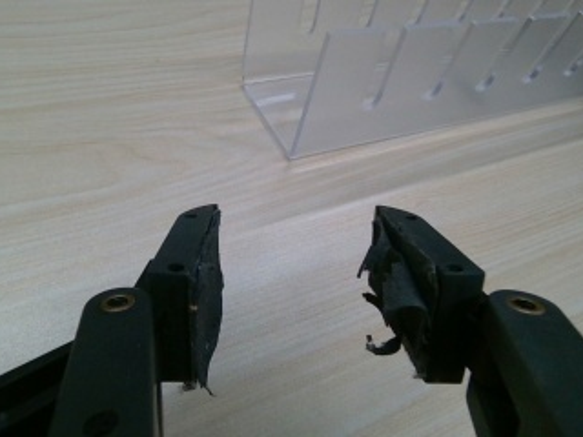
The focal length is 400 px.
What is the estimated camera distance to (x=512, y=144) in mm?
252

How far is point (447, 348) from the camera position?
0.080 m

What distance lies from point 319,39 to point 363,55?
0.075 m

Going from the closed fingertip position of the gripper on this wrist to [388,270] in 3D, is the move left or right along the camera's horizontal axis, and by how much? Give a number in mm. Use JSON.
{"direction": "right", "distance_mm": 21}

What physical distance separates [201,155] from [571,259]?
19.0 cm

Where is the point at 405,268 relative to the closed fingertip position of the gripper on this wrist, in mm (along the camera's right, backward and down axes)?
(24, 24, 4)

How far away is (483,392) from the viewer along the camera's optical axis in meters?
0.072

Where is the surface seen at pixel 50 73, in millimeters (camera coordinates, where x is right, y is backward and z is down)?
(-130, -204, -78)

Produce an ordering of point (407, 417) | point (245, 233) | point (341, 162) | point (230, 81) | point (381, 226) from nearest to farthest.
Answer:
point (381, 226) < point (407, 417) < point (245, 233) < point (341, 162) < point (230, 81)

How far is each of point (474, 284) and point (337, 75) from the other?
0.384ft

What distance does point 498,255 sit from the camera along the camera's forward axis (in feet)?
0.639

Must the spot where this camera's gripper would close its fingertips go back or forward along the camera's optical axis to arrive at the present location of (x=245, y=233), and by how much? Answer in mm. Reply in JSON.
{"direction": "forward", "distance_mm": 56}

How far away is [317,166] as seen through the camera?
0.204 meters

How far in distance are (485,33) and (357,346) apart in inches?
5.97

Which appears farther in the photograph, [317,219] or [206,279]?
[317,219]

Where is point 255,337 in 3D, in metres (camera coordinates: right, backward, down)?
(-0.013, -0.144, 0.044)

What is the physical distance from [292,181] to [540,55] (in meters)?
0.154

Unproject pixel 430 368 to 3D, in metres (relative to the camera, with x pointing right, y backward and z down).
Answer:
(0.028, -0.081, 0.030)

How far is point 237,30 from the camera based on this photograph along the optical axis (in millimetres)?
268

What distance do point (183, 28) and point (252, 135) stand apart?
4.25 inches

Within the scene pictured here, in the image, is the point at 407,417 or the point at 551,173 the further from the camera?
the point at 551,173

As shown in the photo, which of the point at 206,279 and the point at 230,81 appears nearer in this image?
the point at 206,279

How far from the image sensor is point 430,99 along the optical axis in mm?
211

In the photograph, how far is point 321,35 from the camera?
0.226 meters

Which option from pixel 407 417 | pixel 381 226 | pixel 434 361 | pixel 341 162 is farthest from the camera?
pixel 341 162

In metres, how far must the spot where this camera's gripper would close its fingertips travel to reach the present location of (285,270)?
0.052

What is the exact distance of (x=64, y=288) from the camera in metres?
0.138
